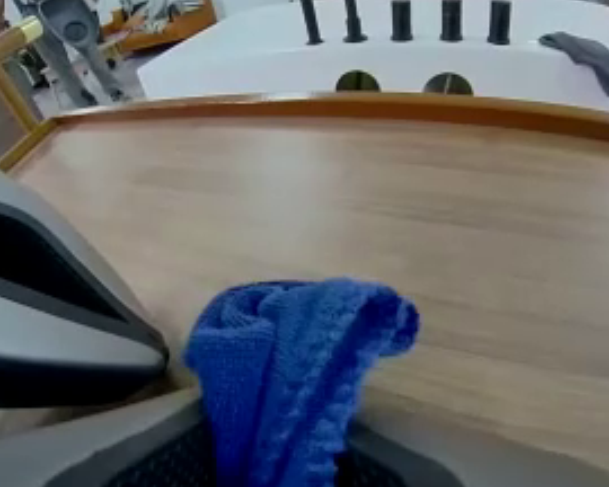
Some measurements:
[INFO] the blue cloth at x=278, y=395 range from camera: 79 mm
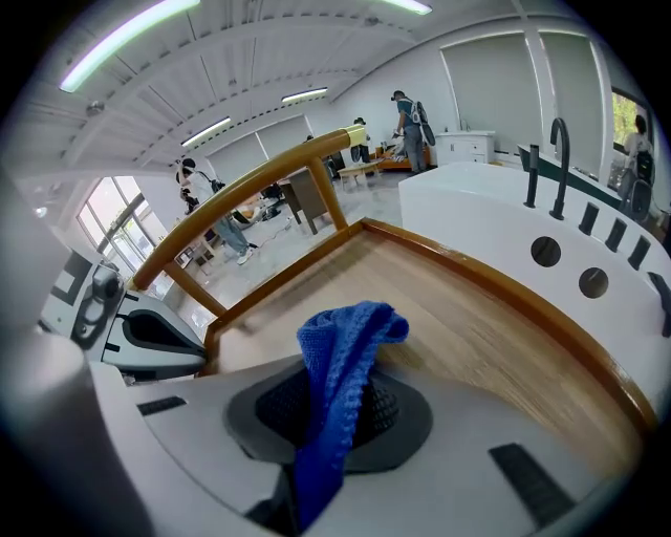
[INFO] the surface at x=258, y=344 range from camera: 156 mm
